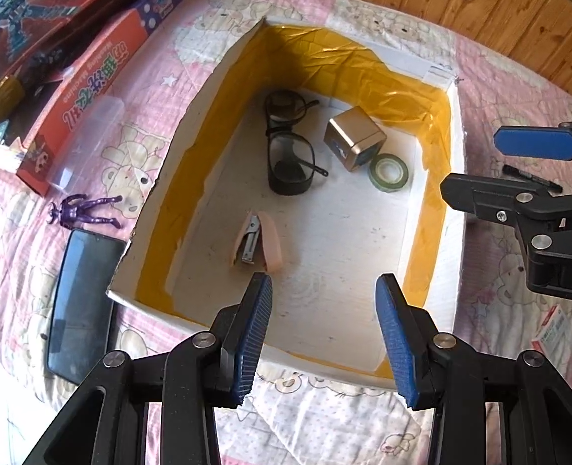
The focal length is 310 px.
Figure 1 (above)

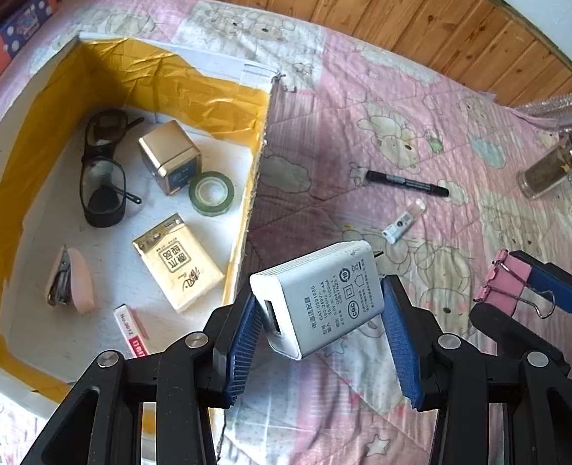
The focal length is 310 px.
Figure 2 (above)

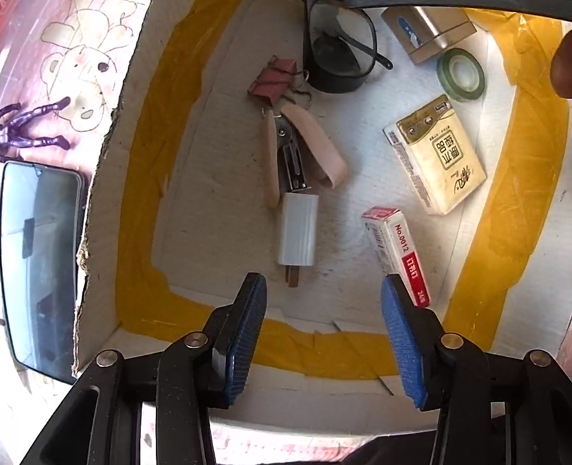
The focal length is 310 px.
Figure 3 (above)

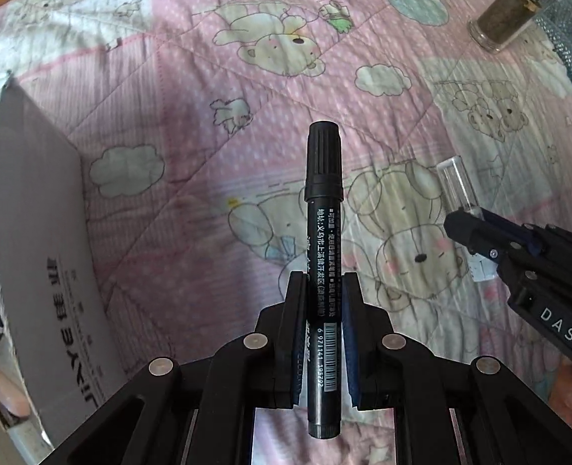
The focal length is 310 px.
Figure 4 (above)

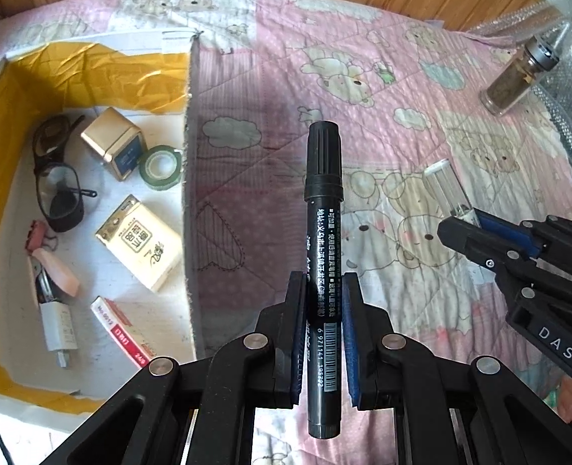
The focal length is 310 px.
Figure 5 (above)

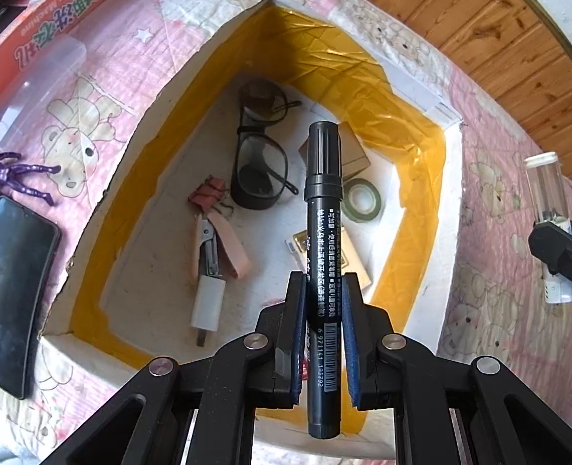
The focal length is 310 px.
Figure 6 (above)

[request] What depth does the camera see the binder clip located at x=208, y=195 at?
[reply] 27.0 centimeters
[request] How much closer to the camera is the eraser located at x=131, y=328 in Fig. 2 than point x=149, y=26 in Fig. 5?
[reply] 14.0 centimeters
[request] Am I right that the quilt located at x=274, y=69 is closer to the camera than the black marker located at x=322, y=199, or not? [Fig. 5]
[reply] No
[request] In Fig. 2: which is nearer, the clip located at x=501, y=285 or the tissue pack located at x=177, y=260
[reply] The clip
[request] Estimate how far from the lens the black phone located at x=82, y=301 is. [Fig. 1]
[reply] 27.9 centimeters
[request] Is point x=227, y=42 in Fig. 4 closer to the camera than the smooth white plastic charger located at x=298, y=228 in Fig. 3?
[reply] No
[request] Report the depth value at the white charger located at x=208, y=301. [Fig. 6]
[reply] 23.1 centimeters
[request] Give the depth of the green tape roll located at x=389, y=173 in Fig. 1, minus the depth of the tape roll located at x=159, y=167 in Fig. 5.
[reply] 4.7 centimeters
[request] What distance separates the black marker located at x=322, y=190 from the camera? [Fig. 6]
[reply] 11.8 centimeters
